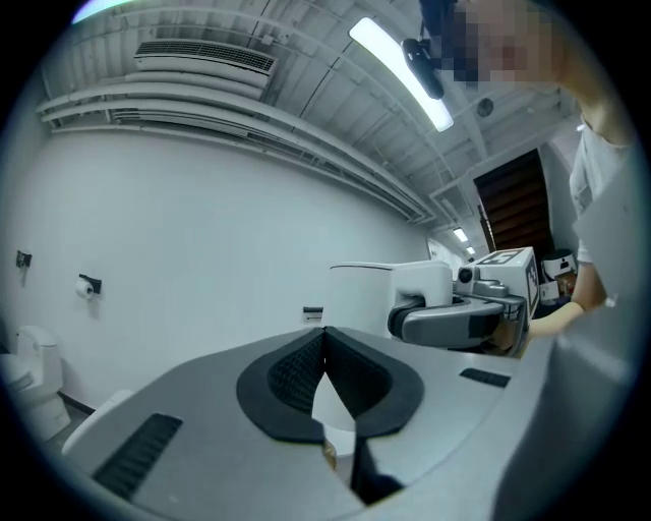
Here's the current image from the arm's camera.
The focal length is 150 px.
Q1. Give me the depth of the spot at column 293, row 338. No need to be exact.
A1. around 0.09 m

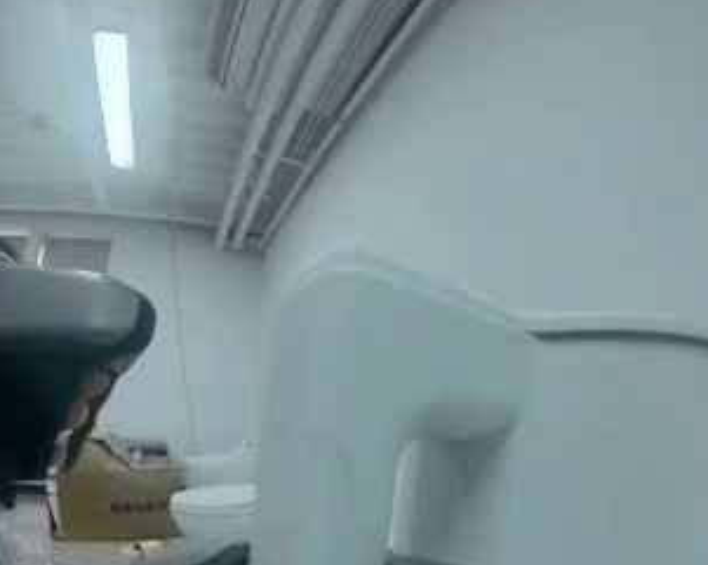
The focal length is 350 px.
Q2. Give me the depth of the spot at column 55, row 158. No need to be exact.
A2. around 2.41 m

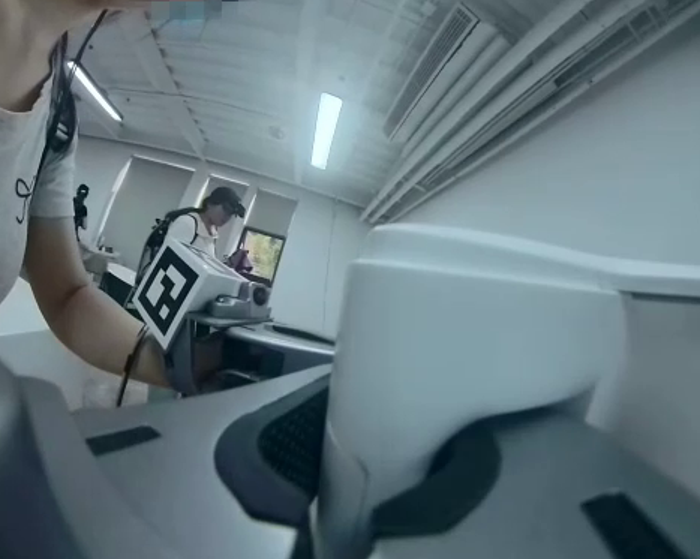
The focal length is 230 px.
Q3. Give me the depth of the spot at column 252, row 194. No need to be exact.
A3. around 3.54 m

